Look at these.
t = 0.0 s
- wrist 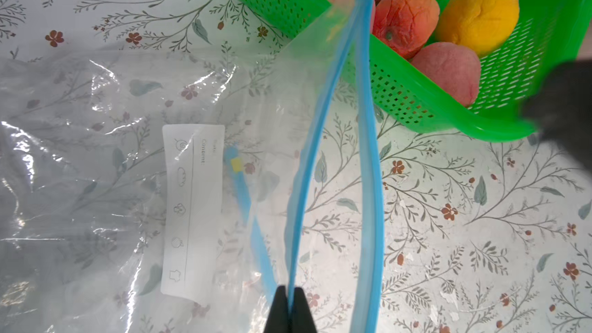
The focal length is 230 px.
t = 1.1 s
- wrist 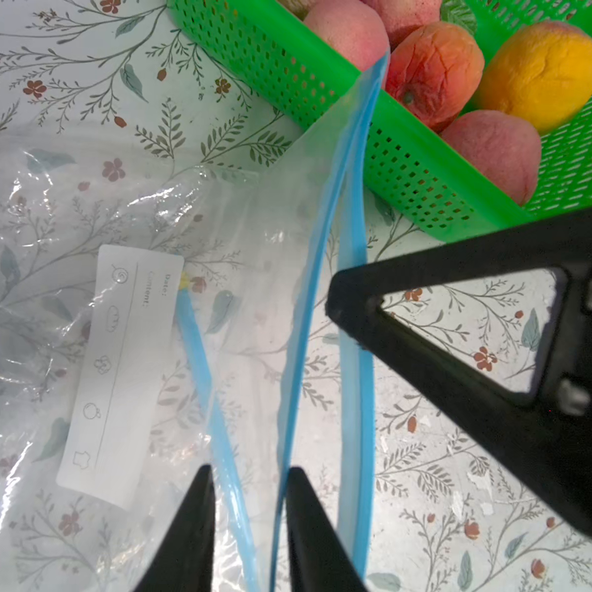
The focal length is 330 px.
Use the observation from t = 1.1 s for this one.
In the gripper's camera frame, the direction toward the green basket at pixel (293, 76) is up.
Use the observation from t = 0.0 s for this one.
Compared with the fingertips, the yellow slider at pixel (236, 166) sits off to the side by 57 mm to the left.
